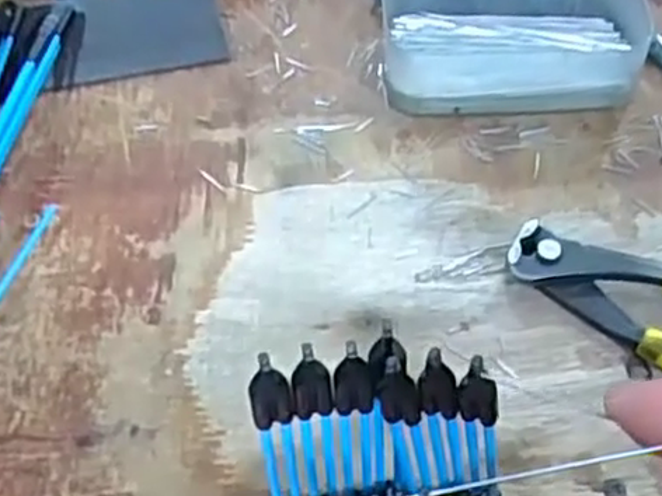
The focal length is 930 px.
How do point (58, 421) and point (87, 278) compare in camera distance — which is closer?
point (58, 421)

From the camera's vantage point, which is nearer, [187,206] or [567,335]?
[567,335]

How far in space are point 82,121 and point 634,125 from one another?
248 millimetres

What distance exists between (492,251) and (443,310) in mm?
37

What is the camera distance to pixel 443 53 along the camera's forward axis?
1.390 feet

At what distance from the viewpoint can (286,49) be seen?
45.4cm

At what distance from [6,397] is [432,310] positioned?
15.8cm

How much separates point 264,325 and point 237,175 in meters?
0.078

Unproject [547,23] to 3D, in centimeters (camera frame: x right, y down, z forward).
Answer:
(10.6, -11.0, 45.0)

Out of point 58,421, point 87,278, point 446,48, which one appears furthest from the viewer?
point 446,48

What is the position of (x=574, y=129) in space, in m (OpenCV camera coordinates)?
(0.112, -0.055, 0.419)

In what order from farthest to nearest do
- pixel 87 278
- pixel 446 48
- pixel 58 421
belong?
pixel 446 48, pixel 87 278, pixel 58 421

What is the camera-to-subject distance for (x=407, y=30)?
1.428ft

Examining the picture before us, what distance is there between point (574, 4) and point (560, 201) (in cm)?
11.8

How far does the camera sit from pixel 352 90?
0.434m

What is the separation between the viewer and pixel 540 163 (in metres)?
0.405

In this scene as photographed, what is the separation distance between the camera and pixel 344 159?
16.18 inches

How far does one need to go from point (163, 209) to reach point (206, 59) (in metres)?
0.089

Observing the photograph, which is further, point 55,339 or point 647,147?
point 647,147

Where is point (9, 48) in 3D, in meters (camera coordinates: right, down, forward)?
(-0.134, -0.084, 0.419)

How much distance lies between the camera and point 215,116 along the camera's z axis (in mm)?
429

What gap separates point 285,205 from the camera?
39.7 centimetres

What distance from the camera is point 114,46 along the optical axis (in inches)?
17.41
